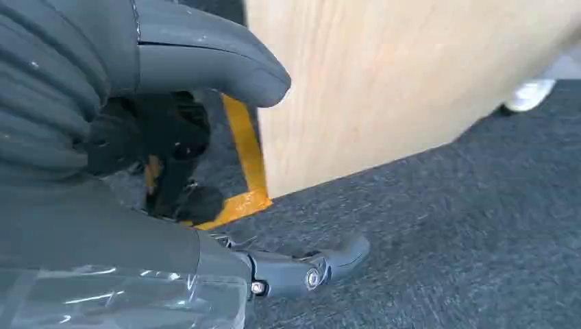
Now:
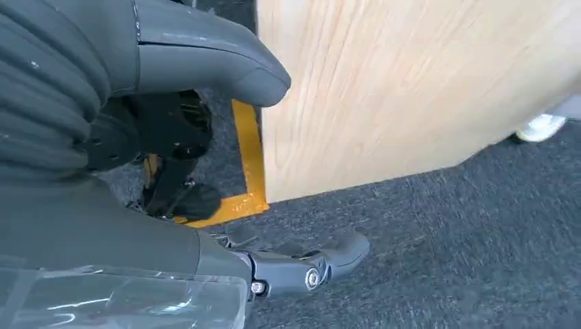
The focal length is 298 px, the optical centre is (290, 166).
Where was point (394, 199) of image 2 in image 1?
[393, 181]
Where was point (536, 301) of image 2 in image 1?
[541, 265]
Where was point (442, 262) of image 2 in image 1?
[447, 238]
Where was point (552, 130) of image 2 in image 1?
[540, 98]
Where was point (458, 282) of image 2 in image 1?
[465, 256]
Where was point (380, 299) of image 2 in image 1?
[391, 281]
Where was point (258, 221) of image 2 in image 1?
[262, 217]
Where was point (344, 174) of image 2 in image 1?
[342, 162]
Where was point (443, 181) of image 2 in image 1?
[440, 159]
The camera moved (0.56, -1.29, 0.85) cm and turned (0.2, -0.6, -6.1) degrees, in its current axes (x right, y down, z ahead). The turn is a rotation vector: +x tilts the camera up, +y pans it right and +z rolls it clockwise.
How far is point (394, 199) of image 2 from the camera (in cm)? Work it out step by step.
Match in image 1: (393, 181)
Lens distortion: small
With the camera's turn undone = (393, 181) rotated by (-0.2, 0.6, 6.1) degrees = (394, 193)
Disparity in y = 193 - 199 = -6 px, too small to triangulate
Depth: about 77.7 cm
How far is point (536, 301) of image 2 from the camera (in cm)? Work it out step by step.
Match in image 1: (541, 265)
Lens distortion: small
With the camera's turn undone = (541, 265) rotated by (-0.2, 0.6, 6.1) degrees = (535, 294)
Disparity in y = 294 - 301 = -7 px, too small to triangulate
Depth: about 69.6 cm
